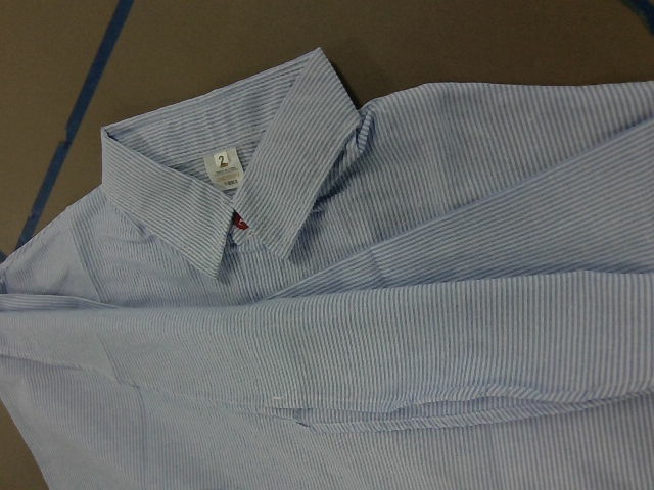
far object the point at (271,309) vs the point at (95,129):
The point at (95,129).
far object the point at (142,141) vs the point at (489,456):
The point at (142,141).
the point at (144,42) z distance from camera:
30.1 centimetres.
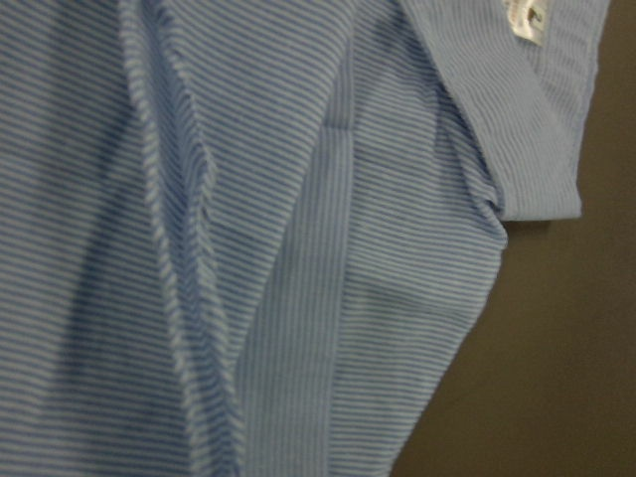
the point at (213,142) z distance from camera:
14.9 centimetres.
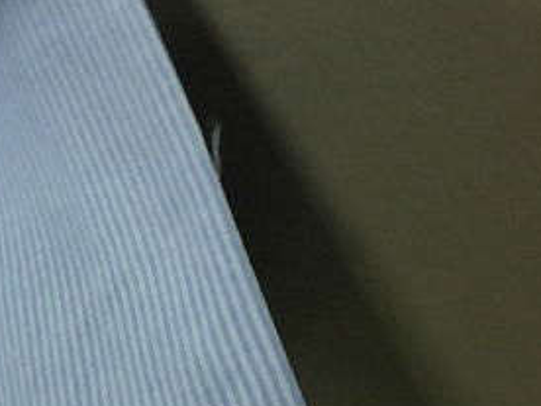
the point at (375,134) z distance from camera:
22.6 centimetres.
